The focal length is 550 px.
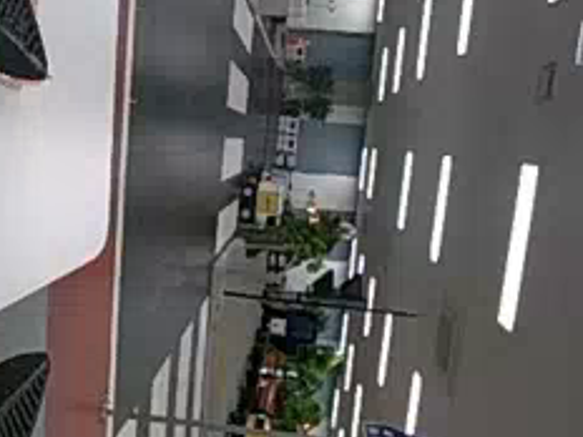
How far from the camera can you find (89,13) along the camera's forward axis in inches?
21.81

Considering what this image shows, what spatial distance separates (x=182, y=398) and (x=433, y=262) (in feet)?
10.96

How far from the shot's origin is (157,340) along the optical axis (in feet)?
14.12

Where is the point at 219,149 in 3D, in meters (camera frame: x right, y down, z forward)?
(-0.867, -0.829, 6.519)

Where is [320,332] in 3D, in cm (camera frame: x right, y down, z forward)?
(70.1, 285.6, 1371.2)

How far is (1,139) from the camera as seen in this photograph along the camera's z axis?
41.9 cm

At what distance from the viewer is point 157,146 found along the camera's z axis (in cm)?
382.4

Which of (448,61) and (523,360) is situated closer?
(523,360)

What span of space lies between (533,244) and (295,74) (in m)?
11.86

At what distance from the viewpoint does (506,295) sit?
14.090 feet

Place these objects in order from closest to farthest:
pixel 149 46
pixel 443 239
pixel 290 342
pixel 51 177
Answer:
1. pixel 51 177
2. pixel 149 46
3. pixel 443 239
4. pixel 290 342

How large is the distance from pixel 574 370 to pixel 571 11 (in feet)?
7.71

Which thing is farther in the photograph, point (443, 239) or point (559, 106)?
point (443, 239)

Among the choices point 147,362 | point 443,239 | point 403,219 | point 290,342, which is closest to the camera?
point 147,362

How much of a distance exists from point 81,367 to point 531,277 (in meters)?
3.05

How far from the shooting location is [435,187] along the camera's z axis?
23.150 feet

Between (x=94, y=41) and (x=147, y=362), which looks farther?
(x=147, y=362)

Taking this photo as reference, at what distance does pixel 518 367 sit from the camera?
13.233 ft

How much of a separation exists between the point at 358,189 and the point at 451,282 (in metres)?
9.40

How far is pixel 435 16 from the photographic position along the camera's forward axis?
26.603 ft

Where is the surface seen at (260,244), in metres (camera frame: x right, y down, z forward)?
(-0.525, 0.431, 8.924)

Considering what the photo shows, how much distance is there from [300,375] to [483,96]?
29.647 feet

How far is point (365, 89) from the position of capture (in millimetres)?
14963
